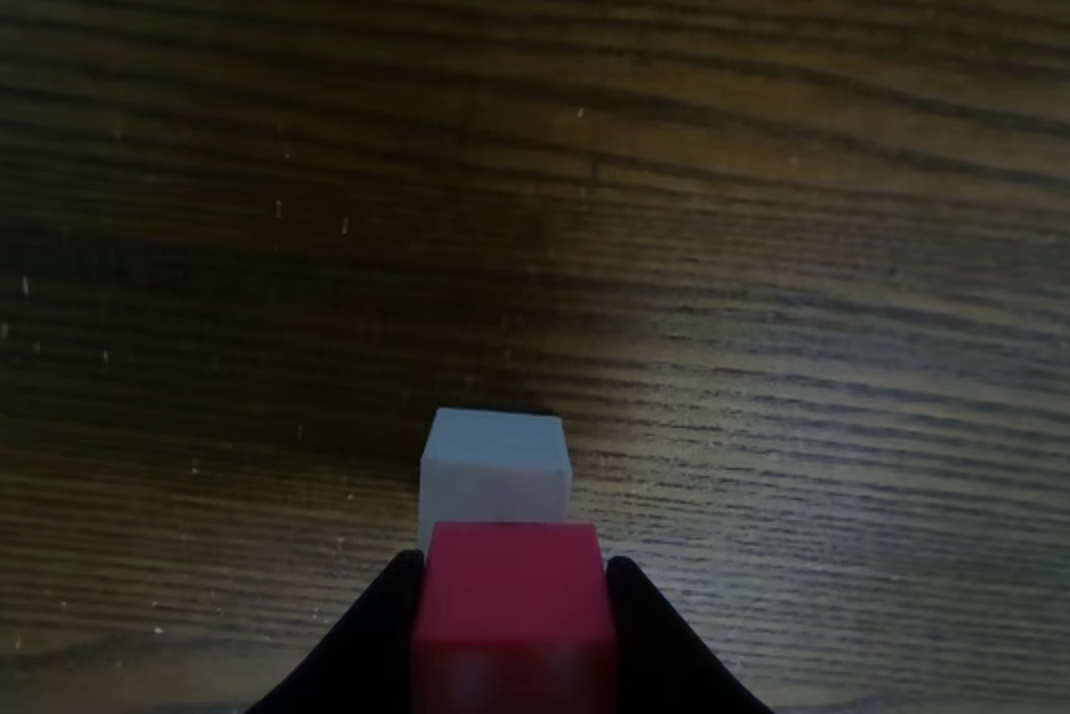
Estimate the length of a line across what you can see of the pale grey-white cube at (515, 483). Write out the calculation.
Actual size ≈ 2.5 cm
Endpoints: (421, 478), (571, 486)
Apparent size = √((571 − 421)² + (486 − 478)²) = 150 px
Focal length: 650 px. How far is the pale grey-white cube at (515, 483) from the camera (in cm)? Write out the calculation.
Depth = focal length × actual size ÷ apparent size = 650 × 2.5 ÷ 150 = 10.8 cm
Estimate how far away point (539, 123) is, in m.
0.12
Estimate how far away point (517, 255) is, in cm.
12.7
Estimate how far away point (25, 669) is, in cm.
14.9
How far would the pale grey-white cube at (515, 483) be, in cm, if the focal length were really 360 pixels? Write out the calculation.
Depth = focal length × actual size ÷ apparent size = 360 × 2.5 ÷ 150 = 6.0 cm
